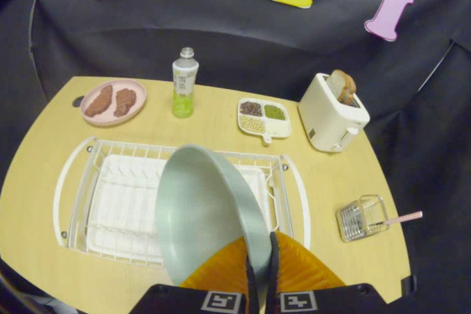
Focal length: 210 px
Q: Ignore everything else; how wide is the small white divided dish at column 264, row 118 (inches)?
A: 6.4 in
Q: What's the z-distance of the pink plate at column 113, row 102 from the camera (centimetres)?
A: 48.6 cm
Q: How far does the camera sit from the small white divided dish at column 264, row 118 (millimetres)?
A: 624 mm
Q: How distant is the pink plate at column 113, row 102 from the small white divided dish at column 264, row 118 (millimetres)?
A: 471 mm
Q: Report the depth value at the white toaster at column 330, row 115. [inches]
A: 20.7 in
